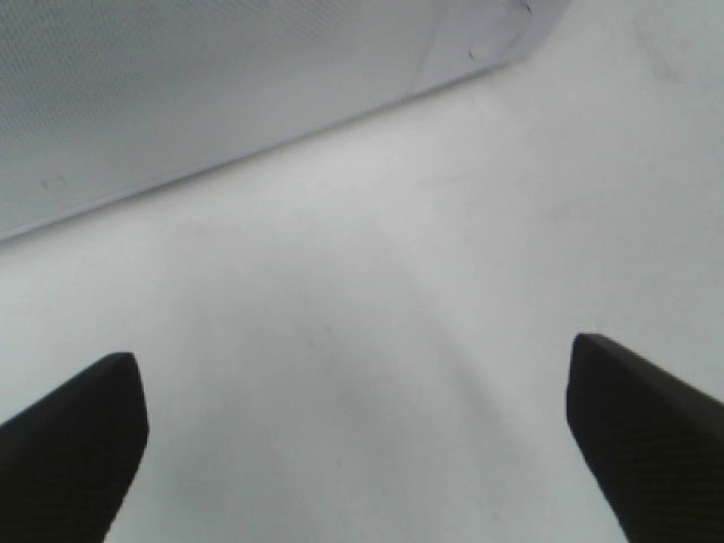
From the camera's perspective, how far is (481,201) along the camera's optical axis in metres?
0.312

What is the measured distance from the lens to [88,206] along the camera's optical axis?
9.79 inches

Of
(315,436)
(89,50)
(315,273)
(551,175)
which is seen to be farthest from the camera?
(551,175)

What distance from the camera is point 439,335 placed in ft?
0.893

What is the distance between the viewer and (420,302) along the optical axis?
0.913ft

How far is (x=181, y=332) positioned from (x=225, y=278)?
32mm

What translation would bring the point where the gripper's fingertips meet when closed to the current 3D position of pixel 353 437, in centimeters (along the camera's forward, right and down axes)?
(12.4, -0.3, 5.1)

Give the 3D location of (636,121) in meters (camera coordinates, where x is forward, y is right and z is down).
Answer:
(0.358, 0.176, -0.080)

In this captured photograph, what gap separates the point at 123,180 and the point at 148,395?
3.67 inches

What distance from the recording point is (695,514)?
0.081 m

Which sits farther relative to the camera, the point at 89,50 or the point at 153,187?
the point at 153,187

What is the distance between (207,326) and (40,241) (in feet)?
0.292

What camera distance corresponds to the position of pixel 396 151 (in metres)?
0.318

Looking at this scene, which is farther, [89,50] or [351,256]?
[351,256]

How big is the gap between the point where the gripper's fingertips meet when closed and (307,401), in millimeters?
135

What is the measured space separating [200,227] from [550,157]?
20.6 cm

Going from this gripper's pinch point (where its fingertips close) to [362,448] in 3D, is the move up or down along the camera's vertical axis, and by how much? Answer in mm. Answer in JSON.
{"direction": "down", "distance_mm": 56}

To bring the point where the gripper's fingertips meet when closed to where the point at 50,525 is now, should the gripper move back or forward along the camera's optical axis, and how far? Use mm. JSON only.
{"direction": "back", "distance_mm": 35}

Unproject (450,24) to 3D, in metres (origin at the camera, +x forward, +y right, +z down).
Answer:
(0.270, 0.044, -0.107)

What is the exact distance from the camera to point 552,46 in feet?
1.236

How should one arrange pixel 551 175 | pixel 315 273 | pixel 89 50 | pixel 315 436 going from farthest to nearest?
pixel 551 175
pixel 315 273
pixel 315 436
pixel 89 50

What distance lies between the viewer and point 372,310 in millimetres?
272

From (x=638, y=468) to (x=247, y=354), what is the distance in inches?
7.29

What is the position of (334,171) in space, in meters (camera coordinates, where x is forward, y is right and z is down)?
(0.305, -0.014, -0.041)

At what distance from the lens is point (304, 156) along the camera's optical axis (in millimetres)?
307

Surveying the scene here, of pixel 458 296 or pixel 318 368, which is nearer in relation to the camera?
pixel 318 368

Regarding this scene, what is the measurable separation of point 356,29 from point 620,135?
0.659 feet
